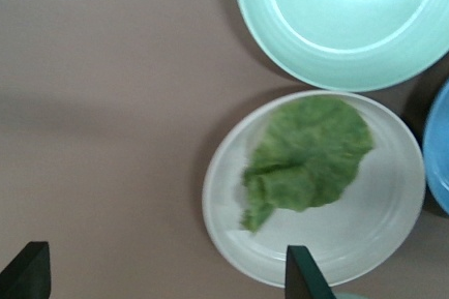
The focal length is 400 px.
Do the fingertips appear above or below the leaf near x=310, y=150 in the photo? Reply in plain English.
In the photo, the fingertips are below the leaf near x=310, y=150.

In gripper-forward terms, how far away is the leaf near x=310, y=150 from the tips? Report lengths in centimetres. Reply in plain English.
The fingertips would draw even with the leaf near x=310, y=150 after a forward move of 19.7 centimetres.

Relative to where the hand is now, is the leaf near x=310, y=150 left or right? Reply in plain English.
With the gripper as reference, the leaf near x=310, y=150 sits to the right.

